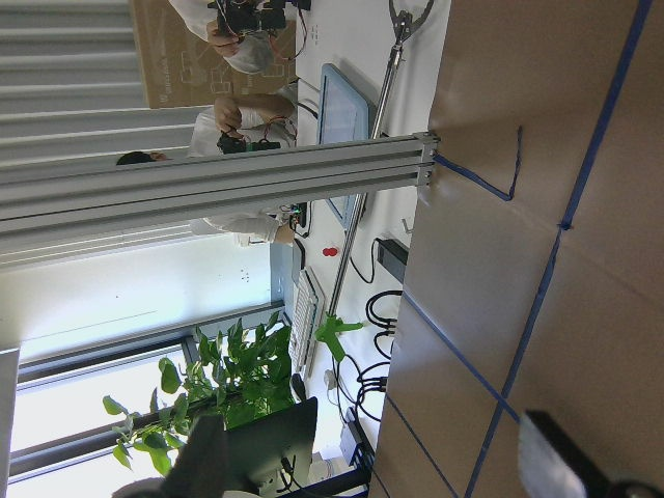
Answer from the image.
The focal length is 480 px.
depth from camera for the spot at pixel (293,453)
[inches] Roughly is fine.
It's 46 in away.

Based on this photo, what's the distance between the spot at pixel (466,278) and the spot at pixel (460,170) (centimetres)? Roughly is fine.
Looks like 14 cm.

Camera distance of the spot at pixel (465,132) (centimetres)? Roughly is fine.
Maybe 57 cm.

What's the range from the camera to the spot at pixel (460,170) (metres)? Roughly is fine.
I'd estimate 0.59 m.

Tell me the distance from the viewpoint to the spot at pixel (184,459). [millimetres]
118 mm.

